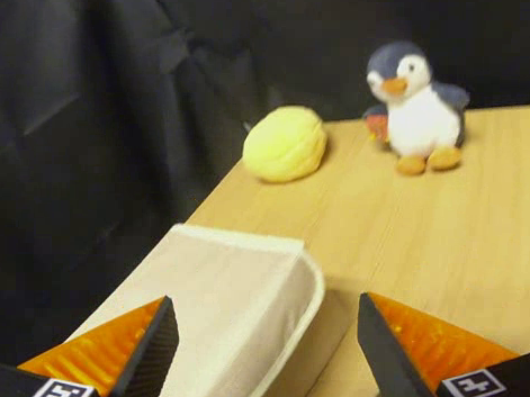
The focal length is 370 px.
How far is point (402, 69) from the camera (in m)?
0.51
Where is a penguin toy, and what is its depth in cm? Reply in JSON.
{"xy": [419, 109], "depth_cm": 52.6}
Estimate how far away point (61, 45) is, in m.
0.90
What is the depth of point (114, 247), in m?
1.02
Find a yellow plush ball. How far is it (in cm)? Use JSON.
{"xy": [283, 143], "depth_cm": 66.2}
